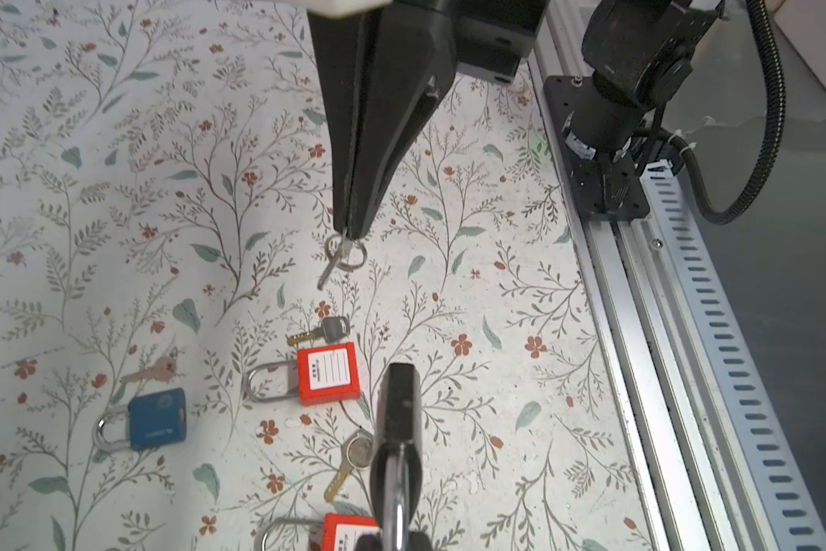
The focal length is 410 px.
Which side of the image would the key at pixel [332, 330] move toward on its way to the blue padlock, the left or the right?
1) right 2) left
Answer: 2
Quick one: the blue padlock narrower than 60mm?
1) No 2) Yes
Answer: 2
